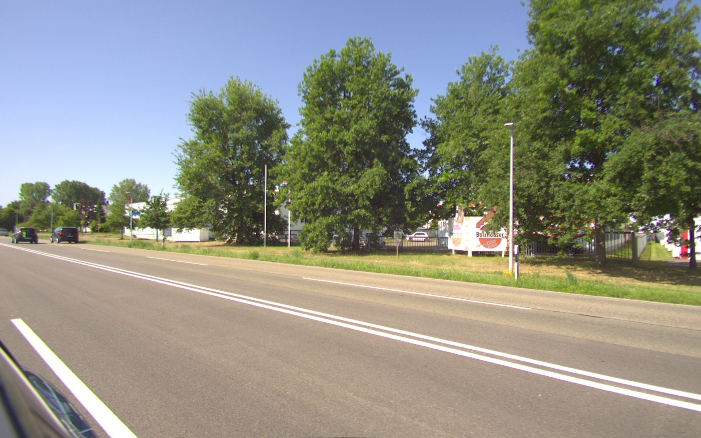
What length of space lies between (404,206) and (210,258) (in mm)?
12045

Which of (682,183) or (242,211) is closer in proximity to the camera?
(682,183)

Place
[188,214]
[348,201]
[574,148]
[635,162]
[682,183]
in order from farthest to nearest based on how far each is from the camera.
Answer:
[188,214] → [348,201] → [574,148] → [635,162] → [682,183]

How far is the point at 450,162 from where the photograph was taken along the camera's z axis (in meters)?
24.0

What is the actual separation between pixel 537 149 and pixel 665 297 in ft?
27.6

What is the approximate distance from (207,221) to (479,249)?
2253 centimetres

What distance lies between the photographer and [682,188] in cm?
1155

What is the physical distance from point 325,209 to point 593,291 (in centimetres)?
1950

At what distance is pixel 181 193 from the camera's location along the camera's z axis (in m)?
36.1

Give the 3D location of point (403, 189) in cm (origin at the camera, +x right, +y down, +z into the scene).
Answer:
(369, -174, 2283)

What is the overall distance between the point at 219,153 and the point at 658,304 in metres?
30.8

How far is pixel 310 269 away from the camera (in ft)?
45.8

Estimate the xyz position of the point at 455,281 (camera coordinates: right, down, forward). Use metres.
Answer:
(3.32, 1.85, 10.93)

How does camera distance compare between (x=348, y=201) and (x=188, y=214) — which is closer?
(x=348, y=201)

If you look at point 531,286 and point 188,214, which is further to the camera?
point 188,214

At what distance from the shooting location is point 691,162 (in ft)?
42.1

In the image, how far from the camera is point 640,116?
13.7 metres

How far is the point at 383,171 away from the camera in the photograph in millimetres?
20764

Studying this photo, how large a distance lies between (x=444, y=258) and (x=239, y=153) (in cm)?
2371

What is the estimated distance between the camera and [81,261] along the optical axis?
51.1ft

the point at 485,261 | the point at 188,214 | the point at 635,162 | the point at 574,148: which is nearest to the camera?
the point at 635,162

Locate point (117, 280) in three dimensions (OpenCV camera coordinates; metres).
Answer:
(-6.19, 1.66, 9.88)

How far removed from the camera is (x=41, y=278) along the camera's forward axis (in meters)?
10.6
